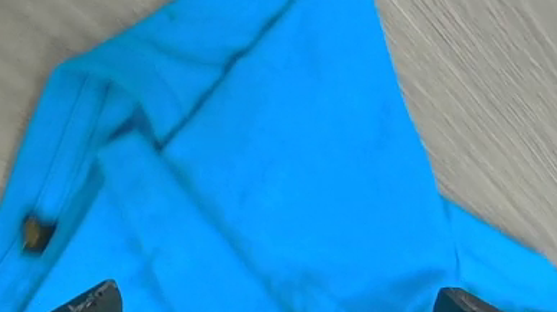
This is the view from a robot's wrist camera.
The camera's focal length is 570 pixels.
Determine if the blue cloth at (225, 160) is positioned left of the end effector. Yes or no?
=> Yes
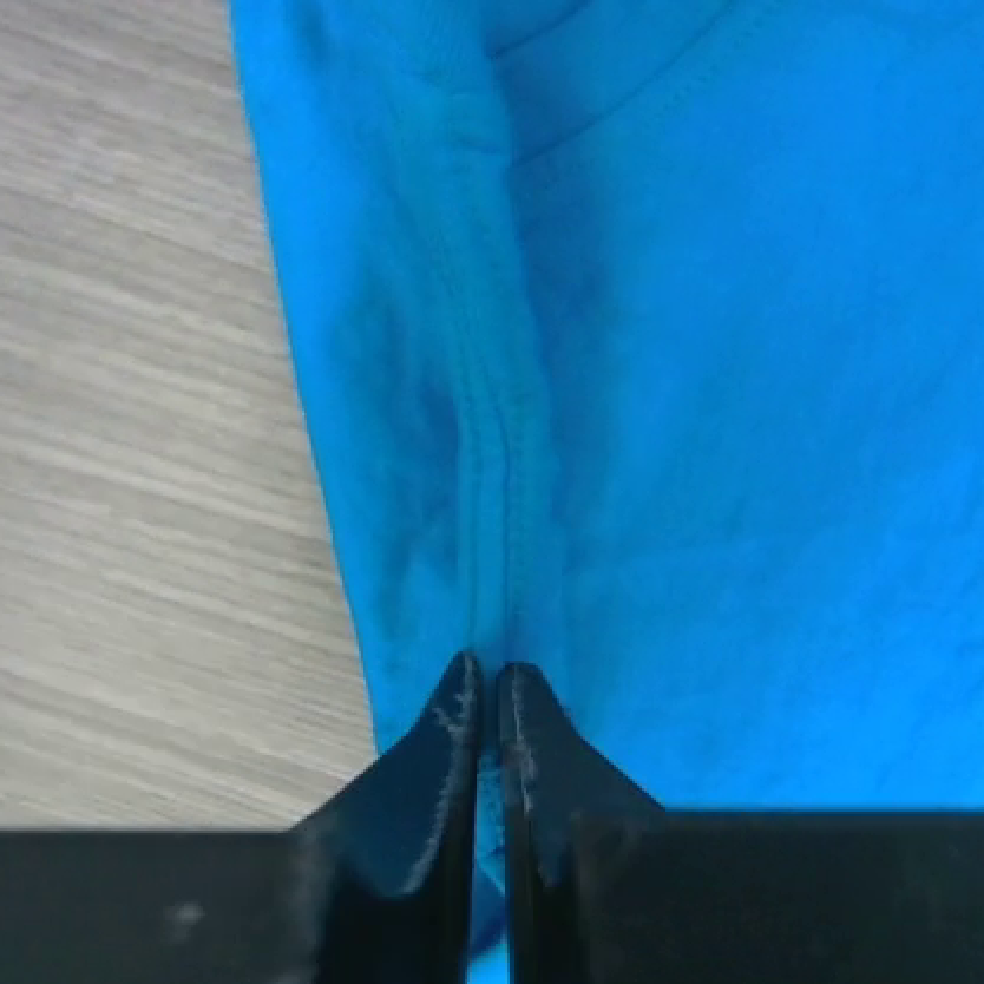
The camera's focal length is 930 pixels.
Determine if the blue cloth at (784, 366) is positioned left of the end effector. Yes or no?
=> No
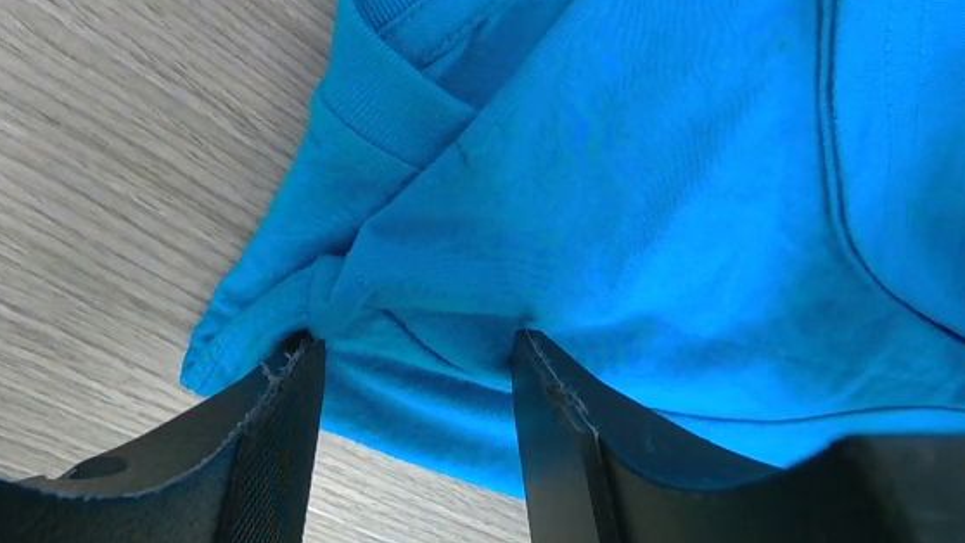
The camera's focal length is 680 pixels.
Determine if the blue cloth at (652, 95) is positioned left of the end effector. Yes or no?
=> No
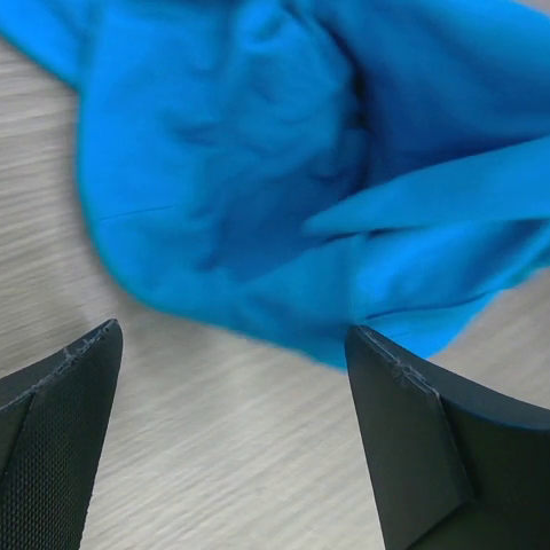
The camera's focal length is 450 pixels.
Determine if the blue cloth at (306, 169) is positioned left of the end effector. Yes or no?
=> No
